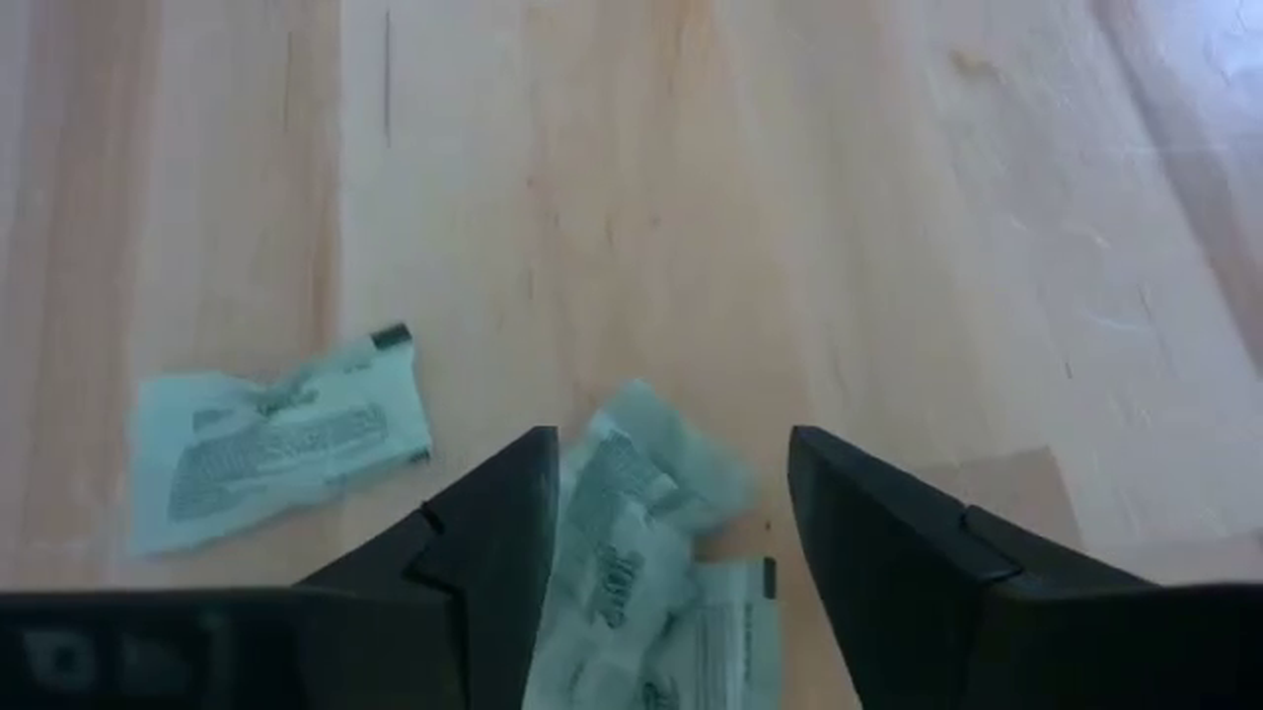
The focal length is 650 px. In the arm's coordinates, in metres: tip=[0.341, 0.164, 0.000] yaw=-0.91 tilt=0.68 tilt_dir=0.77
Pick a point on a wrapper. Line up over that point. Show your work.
Wrapper: at (632, 523)
Where the gripper would land: (689, 466)
Error right in the picture ≈ -0.011 m
Error up in the picture ≈ -0.011 m
Picture right, in the arm's axes = (cos(yaw), sin(yaw)) = (cos(-0.91), sin(-0.91)) = (0.614, -0.790)
Picture up, in the arm's axes = (-sin(yaw), cos(yaw)) = (0.790, 0.614)
Move = error right × picture right + error up × picture up = -0.011 × (0.614, -0.790) + (-0.011) × (0.790, 0.614) = (-0.015, 0.002) m
New position = tip + move = (0.341, 0.164) + (-0.015, 0.002) = (0.326, 0.166) m
Distance to move = √((-0.015)² + 0.002²) = 0.015 m
Lined up before the move (within 0.02 m)? 0.015 < 0.02, so yes
